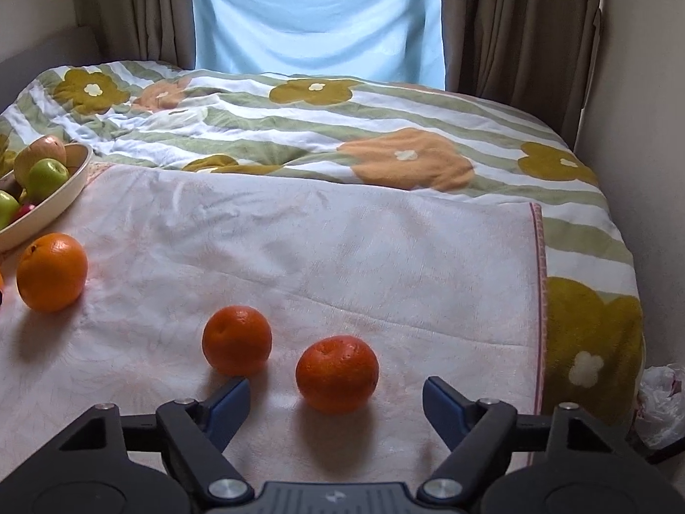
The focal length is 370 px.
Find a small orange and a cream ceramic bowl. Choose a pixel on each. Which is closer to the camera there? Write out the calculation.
Small orange: at (237, 336), depth ~ 16.9 cm
Cream ceramic bowl: at (47, 212), depth ~ 26.3 cm
Depths: 16.9 < 26.3
Closer to the camera: small orange
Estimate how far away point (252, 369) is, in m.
0.174
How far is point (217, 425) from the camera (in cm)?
10.0
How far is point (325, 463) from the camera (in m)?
0.153
